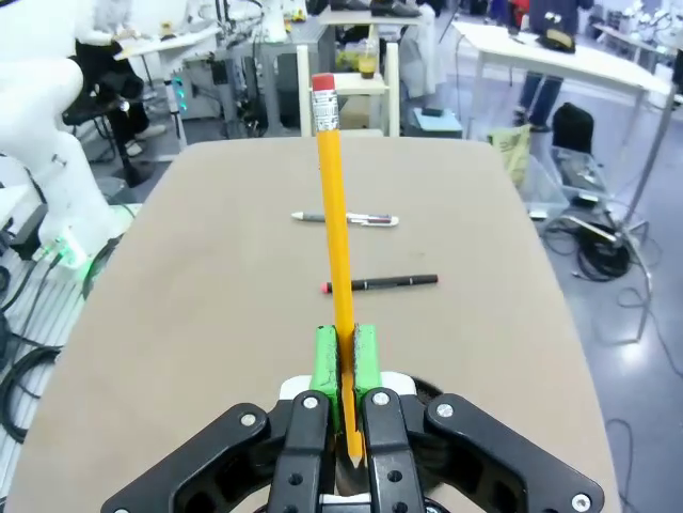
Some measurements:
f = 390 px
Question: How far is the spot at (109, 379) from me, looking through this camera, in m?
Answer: 0.347

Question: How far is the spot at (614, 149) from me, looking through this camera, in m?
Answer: 2.653

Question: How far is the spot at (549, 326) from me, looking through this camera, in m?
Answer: 0.380

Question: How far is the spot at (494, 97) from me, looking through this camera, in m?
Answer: 3.216

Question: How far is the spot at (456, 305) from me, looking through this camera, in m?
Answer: 0.409

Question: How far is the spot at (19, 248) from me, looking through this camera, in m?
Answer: 0.652

